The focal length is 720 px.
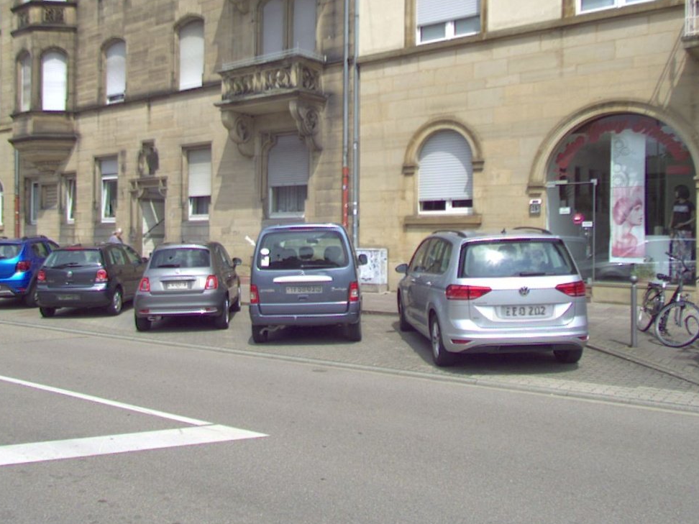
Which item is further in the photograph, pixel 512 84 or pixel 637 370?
pixel 512 84

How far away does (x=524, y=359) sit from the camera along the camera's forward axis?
9.42m

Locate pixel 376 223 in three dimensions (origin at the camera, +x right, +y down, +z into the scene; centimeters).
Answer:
(61, -88, 1672)

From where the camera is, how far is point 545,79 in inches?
570

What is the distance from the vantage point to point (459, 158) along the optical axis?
51.7 feet

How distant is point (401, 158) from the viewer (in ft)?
53.5

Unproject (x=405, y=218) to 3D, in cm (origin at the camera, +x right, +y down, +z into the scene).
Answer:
(124, -96, 1630)

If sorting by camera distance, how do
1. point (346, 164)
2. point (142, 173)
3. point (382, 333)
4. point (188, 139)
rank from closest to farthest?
point (382, 333) → point (346, 164) → point (188, 139) → point (142, 173)

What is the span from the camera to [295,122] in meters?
17.0

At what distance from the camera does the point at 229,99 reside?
17.9 meters

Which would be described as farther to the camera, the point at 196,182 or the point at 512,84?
the point at 196,182

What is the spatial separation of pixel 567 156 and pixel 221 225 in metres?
9.34

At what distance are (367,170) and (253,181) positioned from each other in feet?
11.8

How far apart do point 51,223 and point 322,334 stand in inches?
623

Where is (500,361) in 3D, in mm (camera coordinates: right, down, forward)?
(1928, 1243, 9506)

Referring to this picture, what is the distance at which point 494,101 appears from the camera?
1508 centimetres

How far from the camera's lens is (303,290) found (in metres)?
10.5

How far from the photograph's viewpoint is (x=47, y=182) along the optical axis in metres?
24.3

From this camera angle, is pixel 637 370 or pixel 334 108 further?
pixel 334 108

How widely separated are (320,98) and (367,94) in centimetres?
120

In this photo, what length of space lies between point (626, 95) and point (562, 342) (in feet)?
23.4

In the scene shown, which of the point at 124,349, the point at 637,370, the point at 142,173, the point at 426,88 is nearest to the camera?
the point at 637,370

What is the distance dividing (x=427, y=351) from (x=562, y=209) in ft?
22.8
